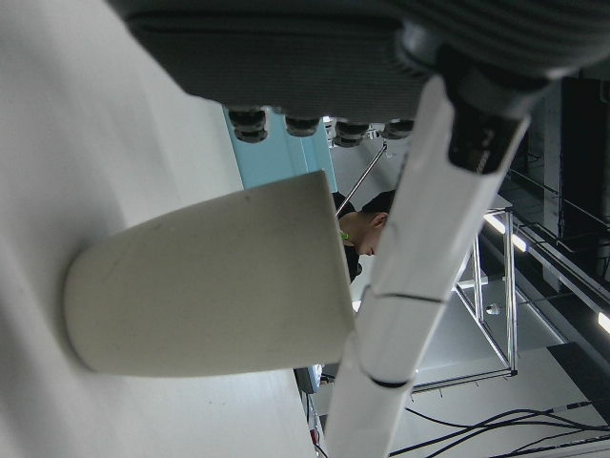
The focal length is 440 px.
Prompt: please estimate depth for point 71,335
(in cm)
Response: 16.3 centimeters

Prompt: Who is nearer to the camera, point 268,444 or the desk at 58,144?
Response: the desk at 58,144

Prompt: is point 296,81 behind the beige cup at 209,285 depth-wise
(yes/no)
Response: no

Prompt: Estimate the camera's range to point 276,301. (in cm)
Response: 14.8 centimeters

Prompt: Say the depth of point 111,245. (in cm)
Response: 16.7 centimeters

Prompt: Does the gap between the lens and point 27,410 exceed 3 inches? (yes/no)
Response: yes

